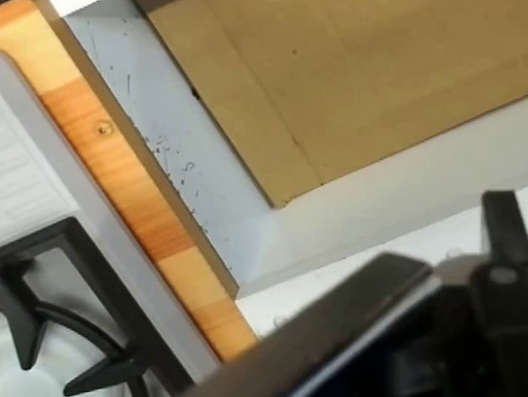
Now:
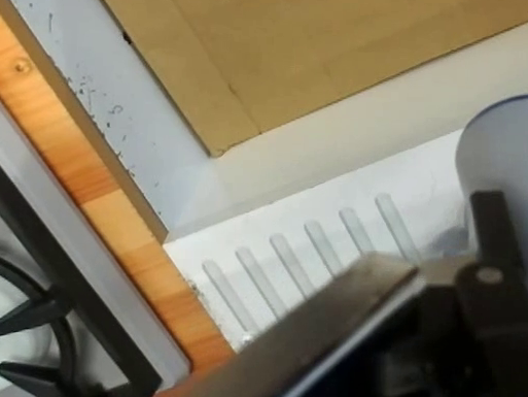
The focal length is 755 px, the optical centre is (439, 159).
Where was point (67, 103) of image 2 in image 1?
[145, 162]
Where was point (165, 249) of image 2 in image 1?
[237, 304]
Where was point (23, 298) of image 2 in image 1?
[100, 356]
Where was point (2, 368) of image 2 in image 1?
out of view
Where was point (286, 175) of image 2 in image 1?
[355, 229]
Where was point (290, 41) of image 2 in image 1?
[354, 94]
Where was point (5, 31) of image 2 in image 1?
[89, 94]
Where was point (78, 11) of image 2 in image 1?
[152, 71]
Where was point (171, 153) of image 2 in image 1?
[238, 206]
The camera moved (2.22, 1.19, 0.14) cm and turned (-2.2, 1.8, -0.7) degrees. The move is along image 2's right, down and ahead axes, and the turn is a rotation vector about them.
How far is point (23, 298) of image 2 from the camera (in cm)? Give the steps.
Match in image 1: (100, 356)
Lens distortion: small
Corrected for the turn = (100, 356) rotated by (2.2, -1.8, 0.7) degrees = (72, 324)
Parallax in x = 72 - 23 = 49 px
Pixels from centre = 72 - 439 = -367 px
Depth = (focal length * move right - pixels from centre * move ahead) / parallax = (755 * 2.22 - (-367) * 0.14) / 49 = (1676.1 - (-51.38)) / 49 = 1727.48 / 49 = 35.3 cm
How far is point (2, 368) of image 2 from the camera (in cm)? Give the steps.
Match in image 1: out of view, so can't triangulate
Depth by eye: about 35.6 cm
